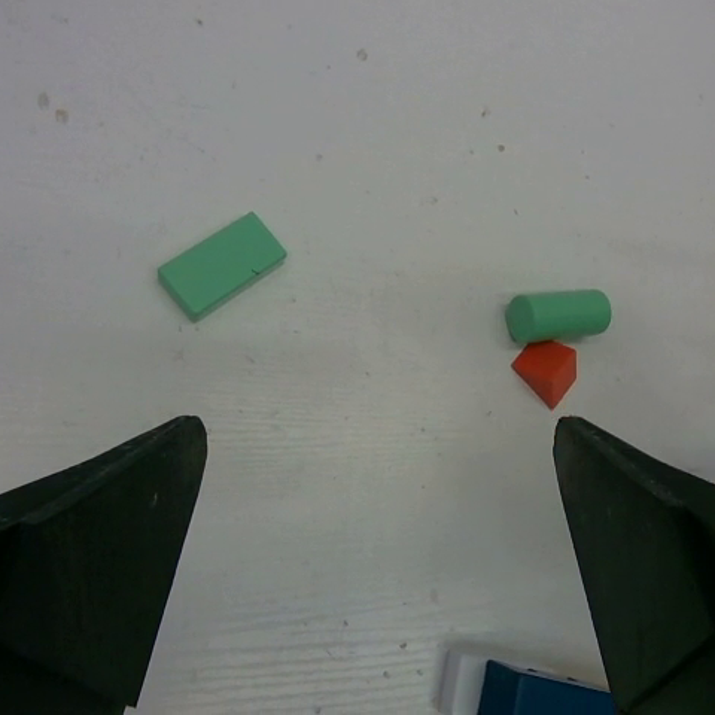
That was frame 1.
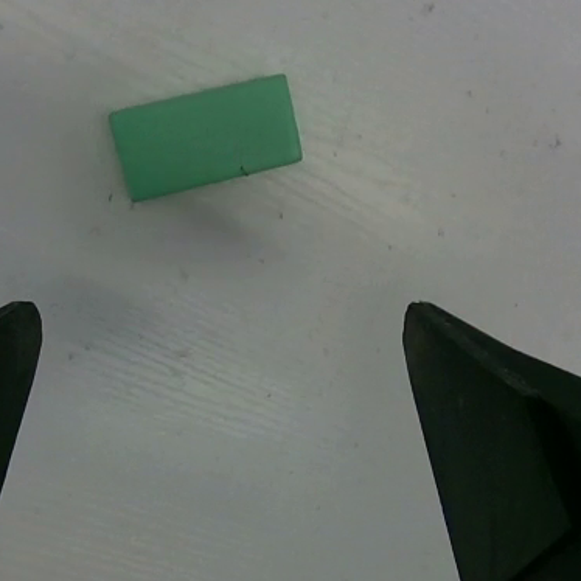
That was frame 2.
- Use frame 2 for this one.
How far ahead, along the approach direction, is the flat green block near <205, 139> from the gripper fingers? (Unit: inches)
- 2.9 inches
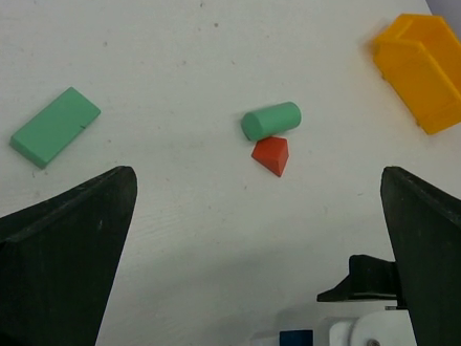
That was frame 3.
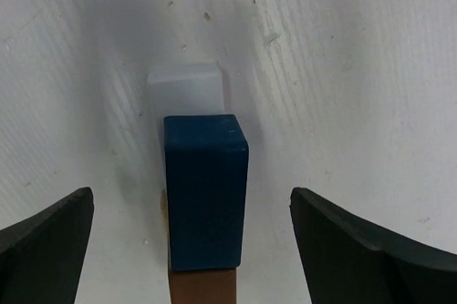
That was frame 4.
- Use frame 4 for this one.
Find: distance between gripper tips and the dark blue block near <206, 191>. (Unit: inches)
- 0.8 inches
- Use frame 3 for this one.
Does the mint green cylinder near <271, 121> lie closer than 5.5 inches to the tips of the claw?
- no
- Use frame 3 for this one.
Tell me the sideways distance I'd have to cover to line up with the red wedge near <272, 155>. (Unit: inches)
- right 0.2 inches
